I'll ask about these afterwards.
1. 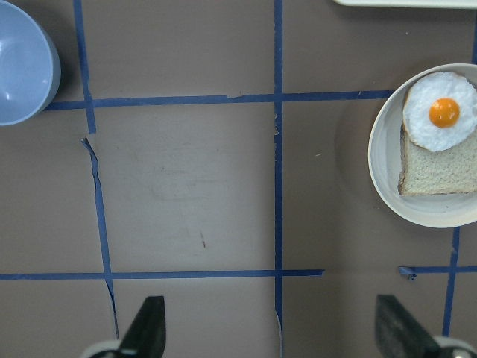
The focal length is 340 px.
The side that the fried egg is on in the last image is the right.
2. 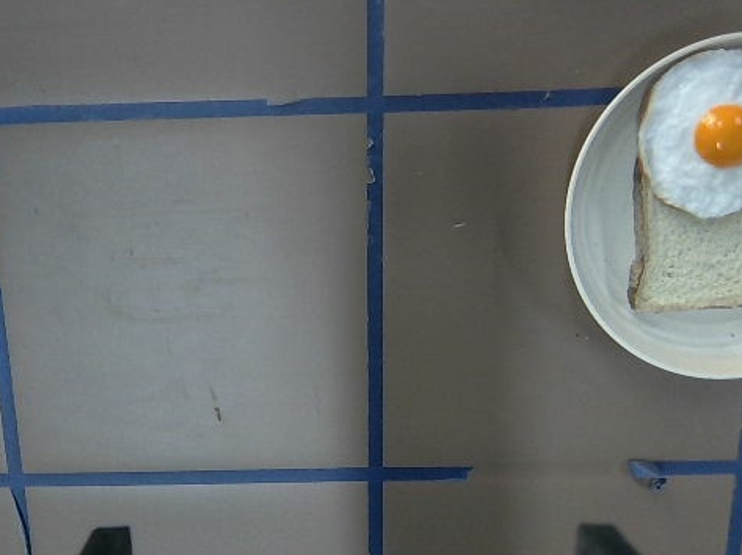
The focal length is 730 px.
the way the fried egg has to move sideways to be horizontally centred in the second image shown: left.
